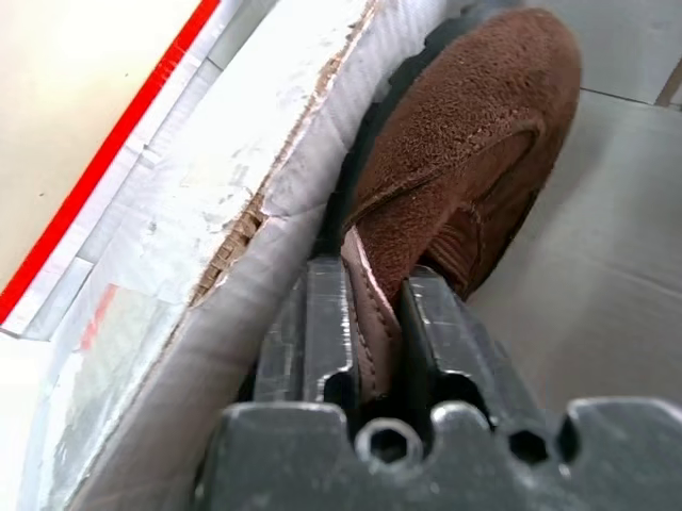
the small dark brown suede shoe @ (469, 160) z distance from camera: 3 inches
point (42, 263) distance from lens: 8 inches
point (607, 286) to point (42, 263) dist: 9 inches
